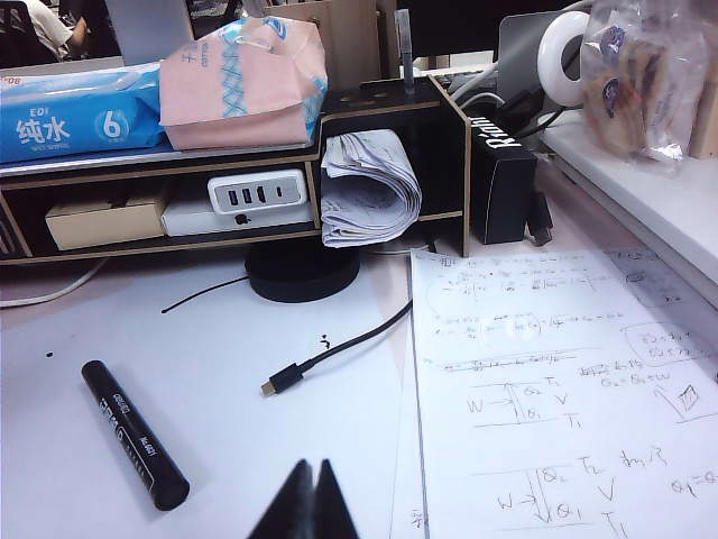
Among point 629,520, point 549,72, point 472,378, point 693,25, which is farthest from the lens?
point 549,72

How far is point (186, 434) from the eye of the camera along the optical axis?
0.303 meters

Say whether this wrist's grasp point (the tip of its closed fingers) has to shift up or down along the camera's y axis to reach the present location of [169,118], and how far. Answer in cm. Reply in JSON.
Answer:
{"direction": "up", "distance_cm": 14.4}

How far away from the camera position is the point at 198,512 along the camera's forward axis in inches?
10.14

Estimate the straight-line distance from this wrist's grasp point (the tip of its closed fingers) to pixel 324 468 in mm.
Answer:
190

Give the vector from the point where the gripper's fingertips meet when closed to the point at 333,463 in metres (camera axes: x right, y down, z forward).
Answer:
(-0.008, 0.068, 0.180)

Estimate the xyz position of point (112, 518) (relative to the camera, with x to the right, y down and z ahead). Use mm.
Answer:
(-128, 127, 259)

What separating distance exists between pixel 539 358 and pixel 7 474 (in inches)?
12.73

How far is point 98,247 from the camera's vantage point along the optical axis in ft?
1.433

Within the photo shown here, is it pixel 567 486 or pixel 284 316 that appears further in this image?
pixel 284 316

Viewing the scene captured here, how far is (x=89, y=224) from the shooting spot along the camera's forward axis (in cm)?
42.5

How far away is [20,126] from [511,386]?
0.398 m

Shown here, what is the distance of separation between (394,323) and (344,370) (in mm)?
58

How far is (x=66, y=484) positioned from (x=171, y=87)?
0.881 ft

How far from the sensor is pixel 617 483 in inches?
9.85

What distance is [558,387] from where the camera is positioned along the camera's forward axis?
0.307 meters

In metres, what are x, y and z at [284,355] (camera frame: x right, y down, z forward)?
(-0.057, 0.061, 0.357)

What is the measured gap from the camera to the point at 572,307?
374 millimetres

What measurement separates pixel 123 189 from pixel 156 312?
0.115 m

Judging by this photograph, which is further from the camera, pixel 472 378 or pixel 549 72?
pixel 549 72

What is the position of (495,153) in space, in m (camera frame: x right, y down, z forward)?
(0.112, -0.099, 0.440)

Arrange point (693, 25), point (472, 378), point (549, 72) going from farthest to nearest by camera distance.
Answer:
point (549, 72) → point (693, 25) → point (472, 378)

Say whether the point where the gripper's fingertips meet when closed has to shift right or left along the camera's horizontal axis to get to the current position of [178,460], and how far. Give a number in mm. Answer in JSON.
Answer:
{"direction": "left", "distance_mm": 95}

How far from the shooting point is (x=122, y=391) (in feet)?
1.060

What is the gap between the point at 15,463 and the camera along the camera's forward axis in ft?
0.968

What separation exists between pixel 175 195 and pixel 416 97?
25.1cm
